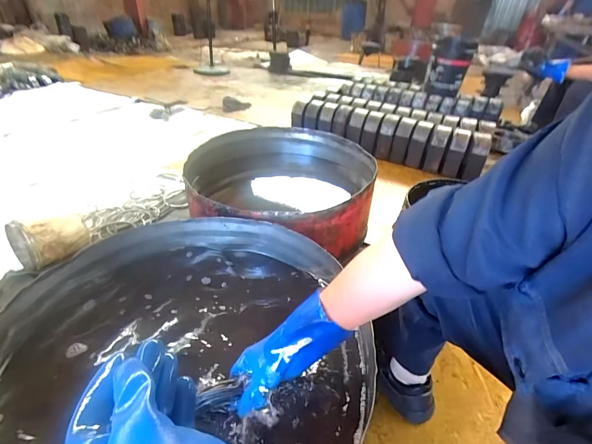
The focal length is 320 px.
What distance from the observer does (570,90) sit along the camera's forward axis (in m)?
1.56

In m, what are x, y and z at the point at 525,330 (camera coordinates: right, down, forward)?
(0.192, 0.091, 0.266)

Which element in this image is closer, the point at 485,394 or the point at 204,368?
the point at 204,368

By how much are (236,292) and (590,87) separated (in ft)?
6.31

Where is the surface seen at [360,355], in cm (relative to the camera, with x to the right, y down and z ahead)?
(10.8, 22.4, 53.6)

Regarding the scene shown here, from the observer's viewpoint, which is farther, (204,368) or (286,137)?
(286,137)

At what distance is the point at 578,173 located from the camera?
0.698 ft

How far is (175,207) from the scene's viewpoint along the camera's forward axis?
140.2 cm

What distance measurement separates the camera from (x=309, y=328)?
0.42 m

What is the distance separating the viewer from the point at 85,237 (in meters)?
1.10

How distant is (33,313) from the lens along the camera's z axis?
566mm

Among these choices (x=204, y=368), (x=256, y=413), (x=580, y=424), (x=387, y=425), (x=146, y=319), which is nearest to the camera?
(x=580, y=424)

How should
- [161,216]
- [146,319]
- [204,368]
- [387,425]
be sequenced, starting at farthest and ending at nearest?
1. [161,216]
2. [387,425]
3. [146,319]
4. [204,368]

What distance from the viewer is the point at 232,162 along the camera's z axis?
3.813 ft

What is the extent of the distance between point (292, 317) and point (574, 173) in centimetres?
35.2

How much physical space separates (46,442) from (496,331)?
0.61 meters

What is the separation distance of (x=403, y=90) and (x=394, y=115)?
530 mm

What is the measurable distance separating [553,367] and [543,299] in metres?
0.06

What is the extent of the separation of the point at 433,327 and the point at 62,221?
1.16m

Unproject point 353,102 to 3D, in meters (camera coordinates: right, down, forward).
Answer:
(0.327, -0.687, 1.825)

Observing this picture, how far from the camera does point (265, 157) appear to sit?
3.924 ft

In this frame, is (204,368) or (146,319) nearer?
(204,368)

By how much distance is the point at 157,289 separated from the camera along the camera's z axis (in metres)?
0.65
